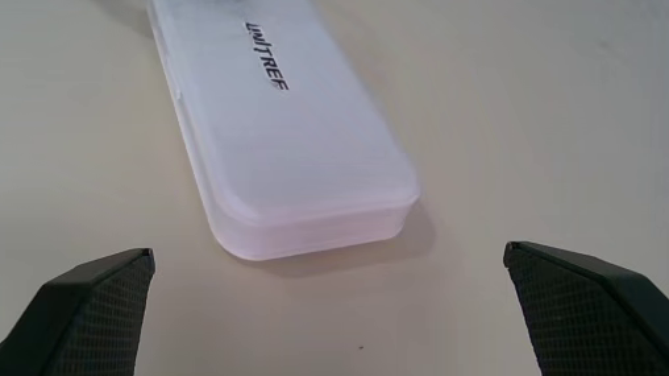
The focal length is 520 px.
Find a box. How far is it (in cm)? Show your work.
Position in the image: (274, 104)
Edges: (181, 128), (354, 76)
Size in the image = √((354 - 181)² + (128 - 76)²) = 181 px
Actual size ≈ 7.1 cm
Depth = focal length × actual size / size in the image = 520 × 7.1 / 181 = 20.4 cm
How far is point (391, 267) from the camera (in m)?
0.186
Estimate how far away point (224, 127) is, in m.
0.175
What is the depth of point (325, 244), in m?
0.175
